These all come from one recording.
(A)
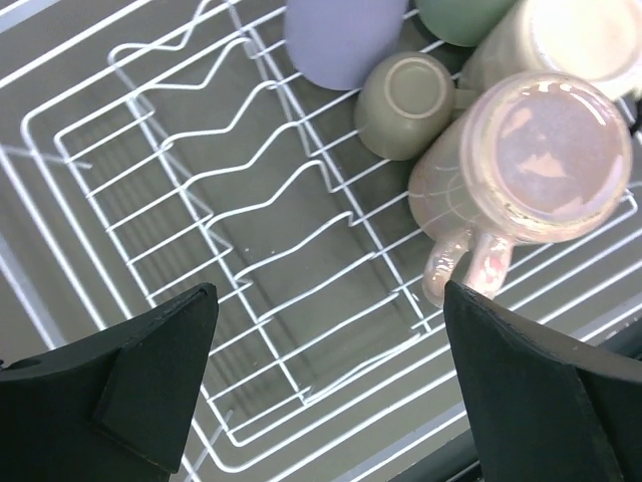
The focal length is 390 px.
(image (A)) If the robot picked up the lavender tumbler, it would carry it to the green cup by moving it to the right in the frame.
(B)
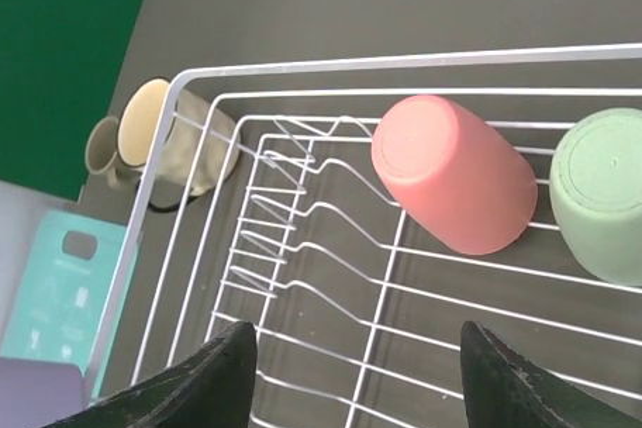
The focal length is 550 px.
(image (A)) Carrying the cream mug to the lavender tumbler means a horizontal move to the left in the frame.
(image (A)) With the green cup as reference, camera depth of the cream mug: closer.
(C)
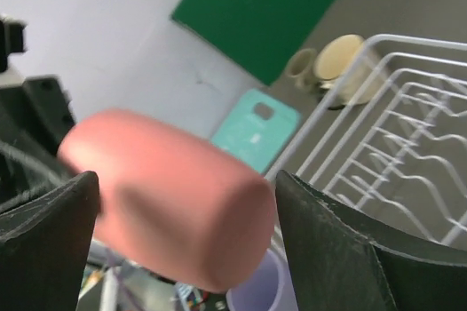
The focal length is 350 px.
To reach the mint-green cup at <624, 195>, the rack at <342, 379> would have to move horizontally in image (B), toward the right.
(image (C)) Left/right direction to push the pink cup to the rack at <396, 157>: right.
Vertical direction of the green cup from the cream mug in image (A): up
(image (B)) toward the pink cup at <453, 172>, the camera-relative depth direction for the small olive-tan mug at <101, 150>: closer
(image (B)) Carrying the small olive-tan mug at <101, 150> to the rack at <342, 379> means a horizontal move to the right in the frame.
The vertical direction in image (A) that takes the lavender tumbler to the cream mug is down.
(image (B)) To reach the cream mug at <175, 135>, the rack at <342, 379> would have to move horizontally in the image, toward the left.
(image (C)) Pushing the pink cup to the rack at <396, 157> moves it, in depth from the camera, farther
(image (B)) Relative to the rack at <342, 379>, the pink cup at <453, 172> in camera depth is closer.
